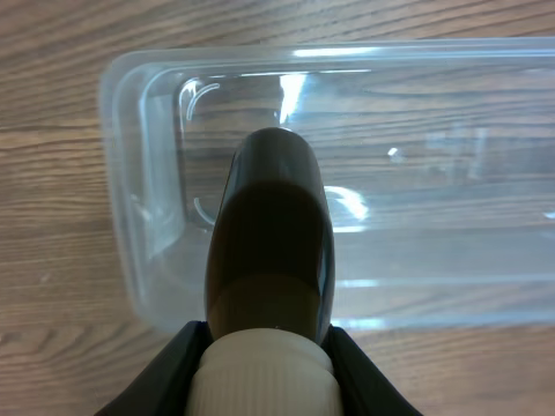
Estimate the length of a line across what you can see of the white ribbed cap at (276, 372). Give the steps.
Real size ≈ 2.6 cm
Edges: (197, 372), (332, 372)
Apparent size = 332 - 197 = 135 px
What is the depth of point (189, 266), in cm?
28.9
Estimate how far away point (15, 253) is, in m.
0.283
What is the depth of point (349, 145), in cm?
25.9
